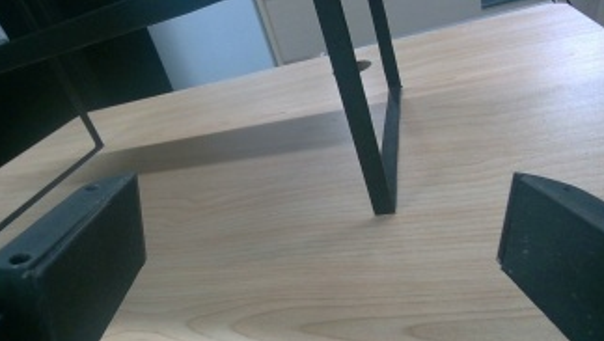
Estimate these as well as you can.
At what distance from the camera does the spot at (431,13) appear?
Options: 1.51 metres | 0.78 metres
1.51 metres

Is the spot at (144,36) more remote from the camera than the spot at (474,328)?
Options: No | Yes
Yes

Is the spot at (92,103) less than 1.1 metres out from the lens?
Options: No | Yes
No

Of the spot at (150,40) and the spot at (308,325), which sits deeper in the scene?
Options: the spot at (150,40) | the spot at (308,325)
the spot at (150,40)

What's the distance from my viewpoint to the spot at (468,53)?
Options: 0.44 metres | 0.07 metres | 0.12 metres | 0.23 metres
0.44 metres

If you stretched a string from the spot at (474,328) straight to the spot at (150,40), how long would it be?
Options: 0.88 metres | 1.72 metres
1.72 metres

